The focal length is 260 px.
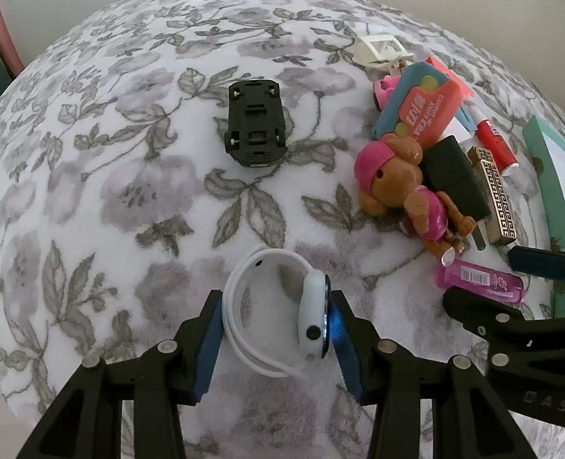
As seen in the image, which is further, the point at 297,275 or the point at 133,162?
the point at 133,162

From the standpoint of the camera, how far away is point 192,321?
0.301 feet

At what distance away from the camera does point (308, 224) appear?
0.481 feet

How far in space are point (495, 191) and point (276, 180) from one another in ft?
0.535

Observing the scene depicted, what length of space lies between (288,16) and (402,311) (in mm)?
355

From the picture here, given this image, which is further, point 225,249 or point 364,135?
point 364,135

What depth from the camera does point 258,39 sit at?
9.07 inches

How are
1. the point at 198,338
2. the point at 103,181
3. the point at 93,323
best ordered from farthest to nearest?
the point at 103,181, the point at 93,323, the point at 198,338

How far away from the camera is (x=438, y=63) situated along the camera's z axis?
17.8 cm

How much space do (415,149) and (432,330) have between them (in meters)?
0.101

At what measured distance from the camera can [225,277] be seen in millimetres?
133

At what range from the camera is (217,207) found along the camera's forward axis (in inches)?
5.86

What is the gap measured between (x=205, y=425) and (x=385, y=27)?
45.3 cm

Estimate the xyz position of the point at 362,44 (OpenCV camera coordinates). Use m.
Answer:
(0.077, -0.174, 0.195)

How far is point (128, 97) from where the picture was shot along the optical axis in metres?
0.191

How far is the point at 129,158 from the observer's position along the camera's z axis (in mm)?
162

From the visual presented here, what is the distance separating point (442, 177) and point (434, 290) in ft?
0.213

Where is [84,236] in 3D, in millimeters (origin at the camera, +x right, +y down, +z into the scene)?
(-130, 4, 138)

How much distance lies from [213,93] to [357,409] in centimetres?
23.9

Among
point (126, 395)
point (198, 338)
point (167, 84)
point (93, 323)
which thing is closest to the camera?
point (126, 395)

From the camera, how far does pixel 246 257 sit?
0.133m

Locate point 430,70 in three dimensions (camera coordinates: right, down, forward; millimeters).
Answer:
(90, -95, 118)

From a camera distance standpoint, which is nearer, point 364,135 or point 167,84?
point 364,135
